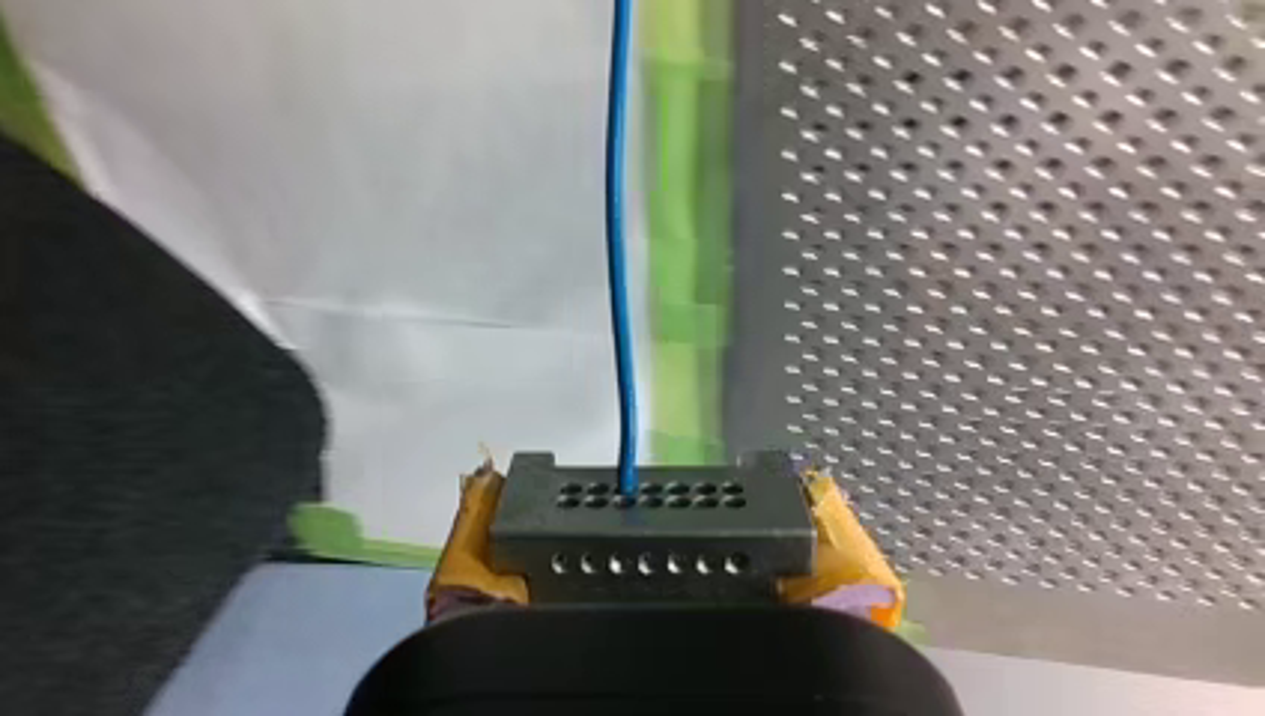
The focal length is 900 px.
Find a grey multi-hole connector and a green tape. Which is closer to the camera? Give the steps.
Grey multi-hole connector: at (699, 541), depth ≈ 11.4 cm
Green tape: at (25, 117), depth ≈ 54.6 cm
Comparison: 11.4 < 54.6
Closer to the camera: grey multi-hole connector
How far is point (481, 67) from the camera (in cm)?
44.2
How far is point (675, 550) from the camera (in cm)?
11.4
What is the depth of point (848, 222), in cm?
42.8
